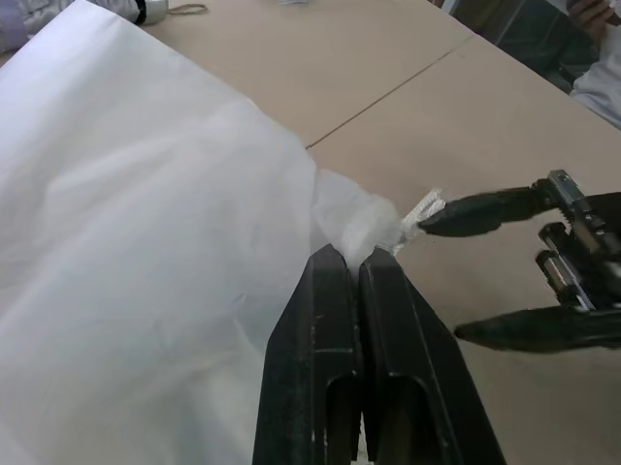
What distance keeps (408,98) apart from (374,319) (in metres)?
0.372

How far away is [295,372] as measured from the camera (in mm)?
60

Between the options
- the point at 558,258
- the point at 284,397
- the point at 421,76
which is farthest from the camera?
the point at 421,76

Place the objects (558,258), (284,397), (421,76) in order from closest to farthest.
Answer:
(284,397), (558,258), (421,76)

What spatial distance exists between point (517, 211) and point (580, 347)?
0.076m

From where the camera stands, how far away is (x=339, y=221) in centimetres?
9.3

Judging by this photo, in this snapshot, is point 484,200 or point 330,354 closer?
point 330,354

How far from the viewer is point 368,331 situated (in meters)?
0.065

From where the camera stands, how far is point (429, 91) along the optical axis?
0.417 metres

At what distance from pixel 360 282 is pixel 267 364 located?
2.4 cm

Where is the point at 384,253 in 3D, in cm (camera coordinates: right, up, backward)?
(1.5, -0.4, -8.0)

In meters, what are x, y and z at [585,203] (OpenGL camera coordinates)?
(0.128, 0.014, -0.177)

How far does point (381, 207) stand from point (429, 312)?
0.110 ft

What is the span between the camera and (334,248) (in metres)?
0.083

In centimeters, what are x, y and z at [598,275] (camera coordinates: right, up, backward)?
(12.9, -1.9, -17.0)

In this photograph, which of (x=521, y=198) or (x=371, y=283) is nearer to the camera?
(x=371, y=283)

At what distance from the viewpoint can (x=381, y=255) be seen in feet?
0.261

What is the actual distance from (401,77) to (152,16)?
0.836ft

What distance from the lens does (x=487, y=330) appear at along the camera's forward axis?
6.75 inches

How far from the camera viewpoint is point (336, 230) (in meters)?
0.090

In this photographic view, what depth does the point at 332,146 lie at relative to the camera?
306 mm

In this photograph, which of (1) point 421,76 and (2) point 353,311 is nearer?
(2) point 353,311
